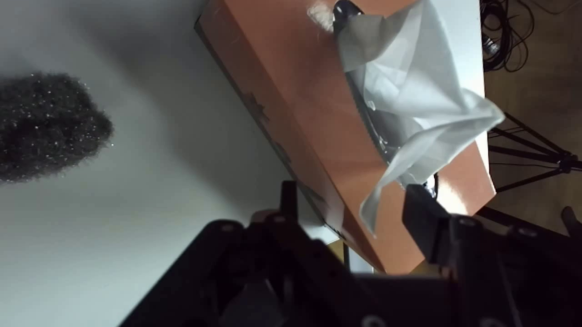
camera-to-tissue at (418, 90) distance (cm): 18
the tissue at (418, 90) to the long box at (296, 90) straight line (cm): 7
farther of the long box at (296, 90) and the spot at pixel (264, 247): long box at (296, 90)
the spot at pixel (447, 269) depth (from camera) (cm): 11
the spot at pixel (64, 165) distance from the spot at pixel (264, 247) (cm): 18
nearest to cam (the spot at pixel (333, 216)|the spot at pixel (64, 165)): spot at pixel (64, 165)
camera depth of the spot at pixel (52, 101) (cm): 21
